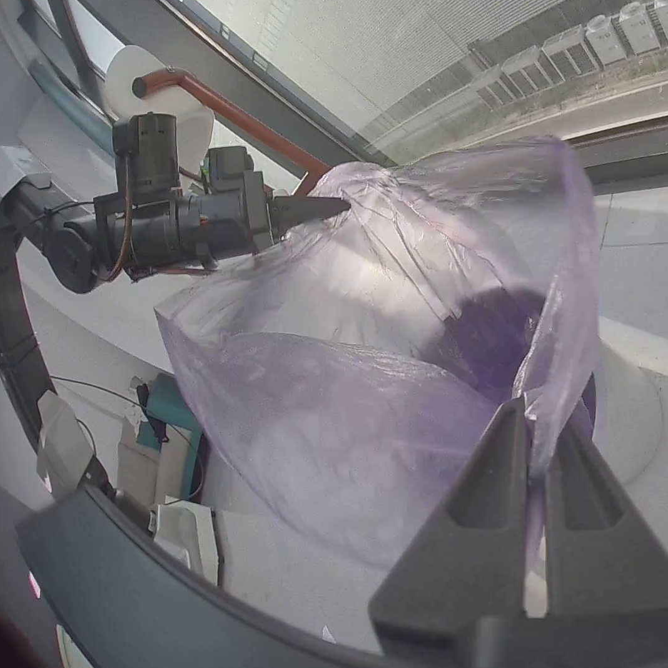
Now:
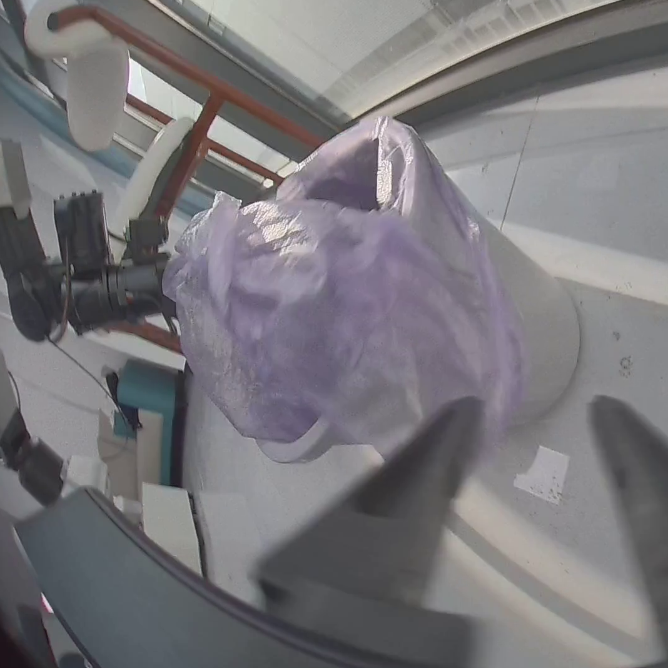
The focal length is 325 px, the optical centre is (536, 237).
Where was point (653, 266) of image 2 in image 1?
out of view
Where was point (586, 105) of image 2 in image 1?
[658, 209]
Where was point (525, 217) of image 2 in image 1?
[608, 311]
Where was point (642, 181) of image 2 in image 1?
out of view
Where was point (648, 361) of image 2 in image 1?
out of view
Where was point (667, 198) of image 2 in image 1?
out of view
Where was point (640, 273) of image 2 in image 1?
out of view
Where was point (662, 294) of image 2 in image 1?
out of view
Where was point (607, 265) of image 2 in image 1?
out of view
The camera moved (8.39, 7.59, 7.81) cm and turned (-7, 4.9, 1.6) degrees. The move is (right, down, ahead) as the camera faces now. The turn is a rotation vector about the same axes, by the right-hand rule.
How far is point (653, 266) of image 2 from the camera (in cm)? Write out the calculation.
Same point in image 1: out of view, so can't triangulate
Depth ≈ 31.2 cm
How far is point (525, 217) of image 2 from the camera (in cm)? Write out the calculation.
Same point in image 1: (608, 311)
Lens distortion: small
Without the rotation = (608, 311) rotated by (7, -4.9, -1.6) degrees = (580, 268)
Parallax in x = 580 - 525 = 55 px
Pixels from centre = 580 - 536 = 44 px
Depth = (focal length · move right - pixels from centre · move ahead) / parallax = (325 · 8.39 - 44 · 7.81) / 55 = (2726.75 - 343.64) / 55 = 2383.11 / 55 = 43.3 cm
